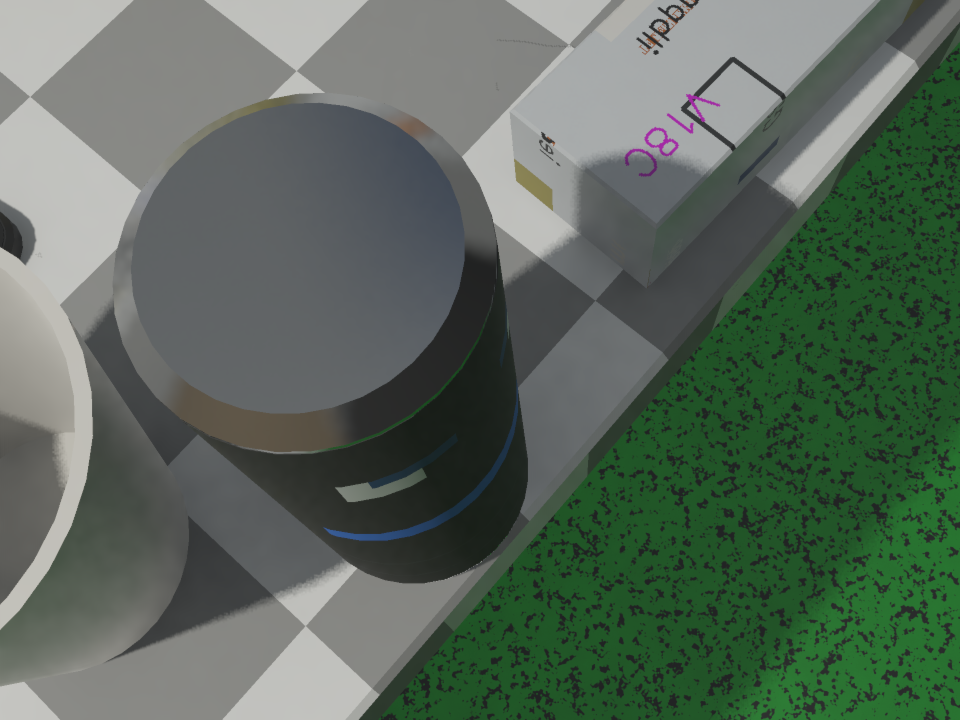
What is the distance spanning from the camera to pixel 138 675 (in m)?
0.272

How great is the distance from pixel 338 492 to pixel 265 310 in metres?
0.034

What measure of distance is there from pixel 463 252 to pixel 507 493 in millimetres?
97

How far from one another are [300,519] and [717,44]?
147 mm

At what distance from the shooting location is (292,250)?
6.13 inches

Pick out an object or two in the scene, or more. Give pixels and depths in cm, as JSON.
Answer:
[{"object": "can", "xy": [335, 326], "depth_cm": 15.2}]

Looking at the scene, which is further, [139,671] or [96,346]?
[96,346]

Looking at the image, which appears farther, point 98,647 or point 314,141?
point 98,647

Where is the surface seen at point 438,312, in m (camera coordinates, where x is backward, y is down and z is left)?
(-0.151, -0.006, 0.005)

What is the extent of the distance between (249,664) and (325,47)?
16.5 centimetres

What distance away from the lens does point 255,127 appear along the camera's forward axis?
6.38 inches

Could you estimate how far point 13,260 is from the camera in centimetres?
20.4

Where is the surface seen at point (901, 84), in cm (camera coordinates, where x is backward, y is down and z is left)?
(-30.8, -7.2, -11.1)

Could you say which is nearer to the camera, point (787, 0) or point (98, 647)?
point (98, 647)

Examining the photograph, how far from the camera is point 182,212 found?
159 millimetres

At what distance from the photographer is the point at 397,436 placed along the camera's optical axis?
15.6 centimetres

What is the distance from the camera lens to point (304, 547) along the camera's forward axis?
279 millimetres

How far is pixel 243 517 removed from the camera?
0.282 metres
